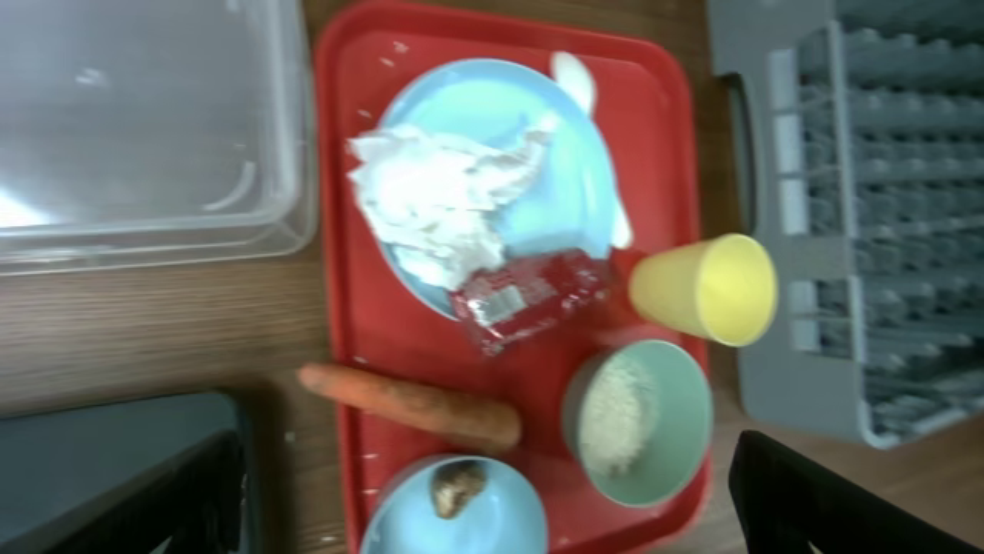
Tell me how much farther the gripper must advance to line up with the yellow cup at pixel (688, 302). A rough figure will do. Still 0.22 m.
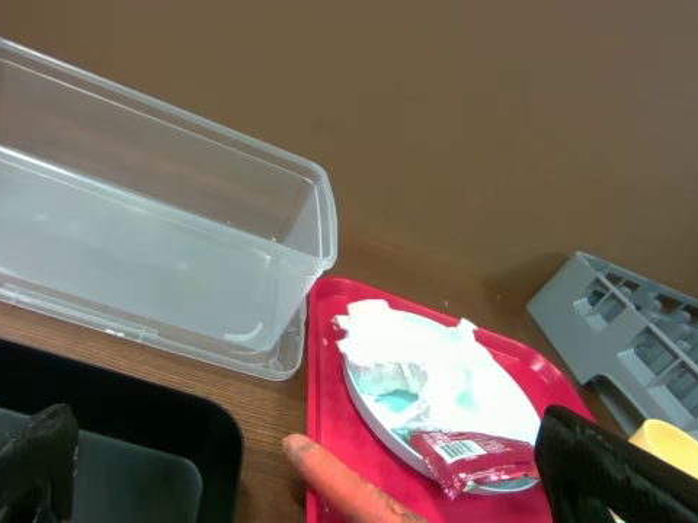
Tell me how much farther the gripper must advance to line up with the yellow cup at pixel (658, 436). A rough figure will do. Still 0.17 m.
